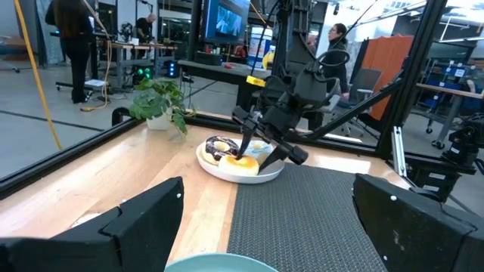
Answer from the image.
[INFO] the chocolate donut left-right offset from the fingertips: 6.2cm to the left
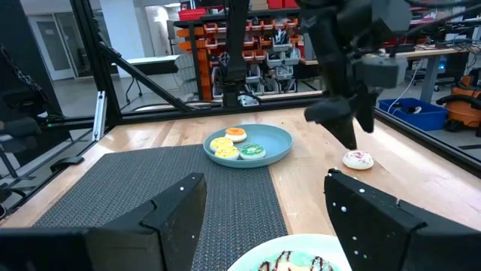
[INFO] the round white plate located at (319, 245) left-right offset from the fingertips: 6.8cm to the right
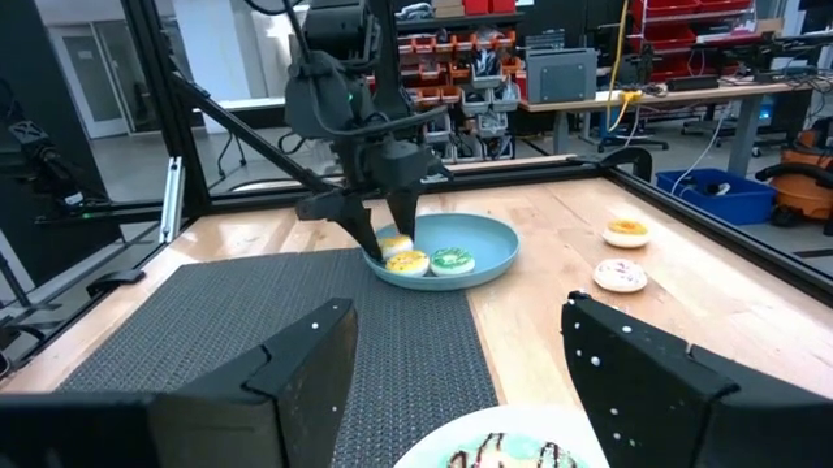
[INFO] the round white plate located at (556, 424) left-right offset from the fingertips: 6.9cm to the right
